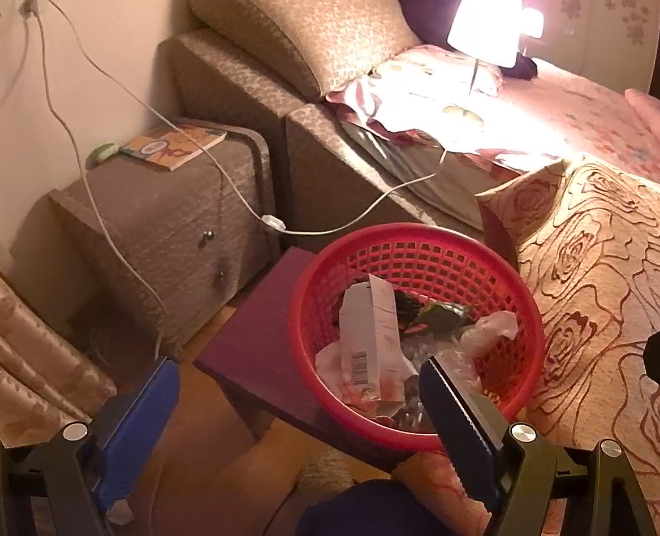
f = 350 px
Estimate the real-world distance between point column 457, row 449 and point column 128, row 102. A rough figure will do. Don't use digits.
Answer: forty inches
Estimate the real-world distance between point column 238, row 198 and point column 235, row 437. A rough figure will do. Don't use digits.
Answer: twenty-two inches
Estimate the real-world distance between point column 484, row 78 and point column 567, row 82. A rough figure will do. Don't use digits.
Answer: thirty-seven inches
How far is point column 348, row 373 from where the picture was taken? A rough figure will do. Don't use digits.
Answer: ten inches
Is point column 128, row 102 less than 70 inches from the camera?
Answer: yes
